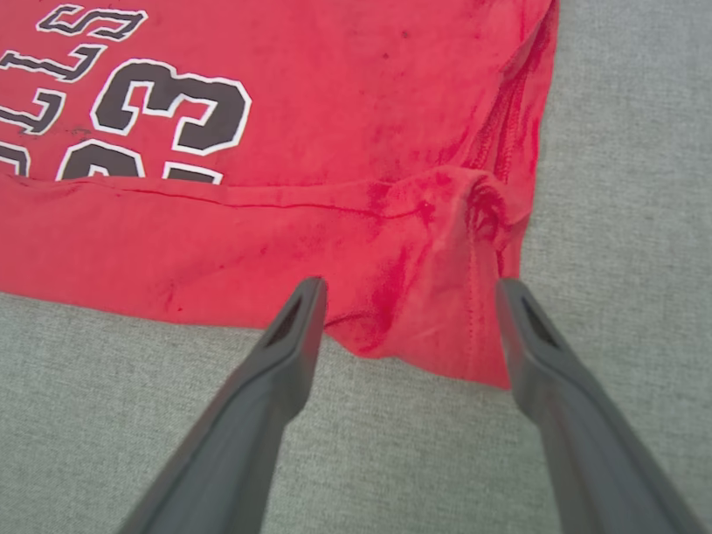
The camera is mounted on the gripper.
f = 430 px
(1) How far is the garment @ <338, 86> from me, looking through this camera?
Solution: 20.6 cm.
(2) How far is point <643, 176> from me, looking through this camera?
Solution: 16.9 cm.
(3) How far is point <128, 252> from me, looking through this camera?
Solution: 19.0 cm.
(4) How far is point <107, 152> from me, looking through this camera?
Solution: 21.6 cm.
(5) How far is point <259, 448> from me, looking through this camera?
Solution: 7.1 cm.
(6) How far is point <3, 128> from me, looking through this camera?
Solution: 23.3 cm.
